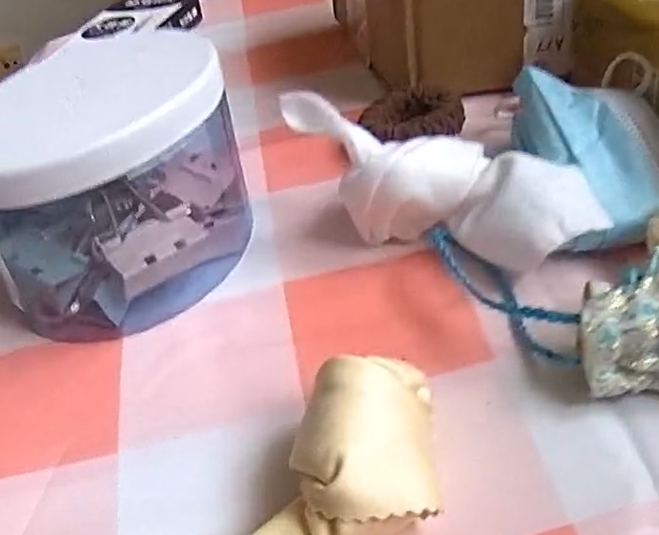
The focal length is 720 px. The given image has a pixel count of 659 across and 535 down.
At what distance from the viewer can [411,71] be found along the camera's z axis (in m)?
0.308

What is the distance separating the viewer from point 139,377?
217mm

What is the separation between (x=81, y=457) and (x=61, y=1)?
1230mm

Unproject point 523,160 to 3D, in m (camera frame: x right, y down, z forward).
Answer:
(0.059, -0.035, 0.217)

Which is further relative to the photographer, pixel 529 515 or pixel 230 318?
pixel 230 318

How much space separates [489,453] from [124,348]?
12.4cm

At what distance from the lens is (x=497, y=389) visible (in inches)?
7.46

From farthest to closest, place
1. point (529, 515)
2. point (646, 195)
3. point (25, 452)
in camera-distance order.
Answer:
point (646, 195) → point (25, 452) → point (529, 515)

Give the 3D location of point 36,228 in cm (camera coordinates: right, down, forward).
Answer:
(-8.9, -1.4, 20.5)

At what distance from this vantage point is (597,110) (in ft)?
0.811

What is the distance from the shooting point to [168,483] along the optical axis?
0.601 ft

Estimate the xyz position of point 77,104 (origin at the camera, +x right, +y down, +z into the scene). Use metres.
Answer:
(-0.081, -0.054, 0.216)

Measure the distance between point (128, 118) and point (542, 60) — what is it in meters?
0.199

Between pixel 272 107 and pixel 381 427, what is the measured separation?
0.742 ft

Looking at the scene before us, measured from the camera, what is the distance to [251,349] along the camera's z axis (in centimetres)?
21.8

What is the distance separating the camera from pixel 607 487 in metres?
0.159

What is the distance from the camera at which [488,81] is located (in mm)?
317

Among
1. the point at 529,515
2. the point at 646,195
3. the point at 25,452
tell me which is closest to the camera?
the point at 529,515

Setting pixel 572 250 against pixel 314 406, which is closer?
pixel 314 406

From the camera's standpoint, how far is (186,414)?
7.94 inches

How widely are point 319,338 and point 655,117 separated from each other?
145mm

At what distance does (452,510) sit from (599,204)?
110 mm
